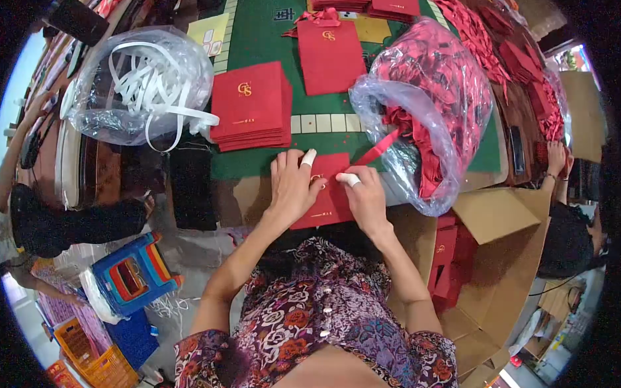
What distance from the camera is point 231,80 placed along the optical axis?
0.33 meters

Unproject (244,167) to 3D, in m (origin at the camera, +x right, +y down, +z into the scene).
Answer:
(-0.137, -0.055, 0.411)

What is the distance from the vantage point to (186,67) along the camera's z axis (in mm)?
228

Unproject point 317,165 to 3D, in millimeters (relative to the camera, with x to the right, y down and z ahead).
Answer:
(15, -57, 411)

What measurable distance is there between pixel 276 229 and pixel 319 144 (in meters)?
0.19

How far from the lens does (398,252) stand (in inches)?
14.09

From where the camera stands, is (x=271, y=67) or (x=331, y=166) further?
(x=331, y=166)

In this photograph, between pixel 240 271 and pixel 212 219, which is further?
pixel 212 219

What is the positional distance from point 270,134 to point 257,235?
0.586 feet

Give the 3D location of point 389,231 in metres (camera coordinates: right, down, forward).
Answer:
(0.148, 0.070, 0.360)

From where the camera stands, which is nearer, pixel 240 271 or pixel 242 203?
pixel 240 271

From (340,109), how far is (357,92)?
5.4cm

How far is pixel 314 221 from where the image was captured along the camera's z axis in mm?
426

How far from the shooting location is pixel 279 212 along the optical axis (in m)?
0.34

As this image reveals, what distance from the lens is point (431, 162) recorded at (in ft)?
1.22

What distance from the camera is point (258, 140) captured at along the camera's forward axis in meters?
0.35

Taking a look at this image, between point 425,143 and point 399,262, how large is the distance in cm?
25.3

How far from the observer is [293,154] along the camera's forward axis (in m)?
0.36

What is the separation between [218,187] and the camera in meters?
0.42

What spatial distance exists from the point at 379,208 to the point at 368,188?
4.2 cm

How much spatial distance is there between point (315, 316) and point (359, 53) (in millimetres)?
514
